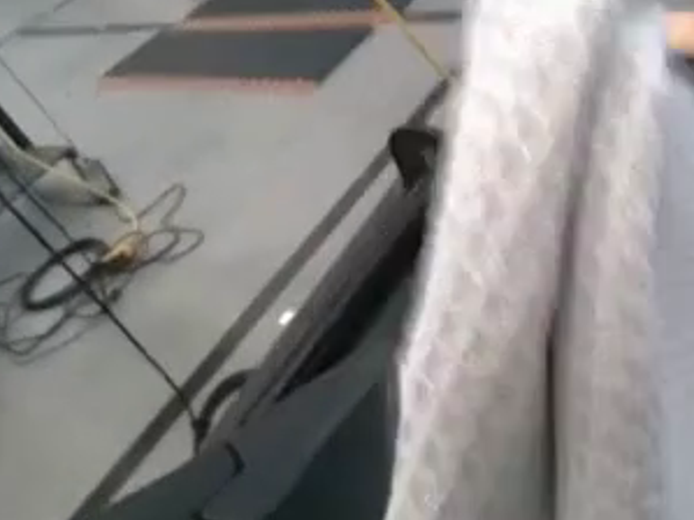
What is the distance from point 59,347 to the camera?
2321 millimetres

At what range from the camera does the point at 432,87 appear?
257.0 centimetres

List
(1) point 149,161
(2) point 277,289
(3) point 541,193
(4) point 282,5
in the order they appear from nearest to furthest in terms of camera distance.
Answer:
1. (3) point 541,193
2. (2) point 277,289
3. (1) point 149,161
4. (4) point 282,5

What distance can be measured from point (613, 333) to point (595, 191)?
0.088ft

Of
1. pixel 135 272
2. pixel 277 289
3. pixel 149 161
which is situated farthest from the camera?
pixel 149 161

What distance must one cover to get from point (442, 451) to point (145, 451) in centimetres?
182.4

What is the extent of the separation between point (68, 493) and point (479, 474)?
1.904m

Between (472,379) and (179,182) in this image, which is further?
(179,182)

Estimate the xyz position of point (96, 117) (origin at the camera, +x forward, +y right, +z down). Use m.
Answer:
(3.480, -1.040, -0.612)

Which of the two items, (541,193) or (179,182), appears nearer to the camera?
(541,193)

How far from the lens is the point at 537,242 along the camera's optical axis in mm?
134

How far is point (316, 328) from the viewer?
0.557 metres

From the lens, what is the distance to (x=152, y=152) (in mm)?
3031

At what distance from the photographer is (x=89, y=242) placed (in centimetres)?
267.3

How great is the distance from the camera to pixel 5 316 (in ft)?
8.398

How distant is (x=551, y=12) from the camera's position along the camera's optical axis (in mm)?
137

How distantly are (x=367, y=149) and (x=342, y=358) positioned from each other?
6.369 ft

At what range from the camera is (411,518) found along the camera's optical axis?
0.141 metres

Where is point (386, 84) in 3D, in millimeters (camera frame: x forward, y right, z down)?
(2709, 149, -627)

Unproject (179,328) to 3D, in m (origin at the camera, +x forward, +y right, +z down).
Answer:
(2.150, -0.431, 0.183)

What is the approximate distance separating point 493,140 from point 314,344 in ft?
1.384

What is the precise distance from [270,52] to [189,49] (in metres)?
0.542
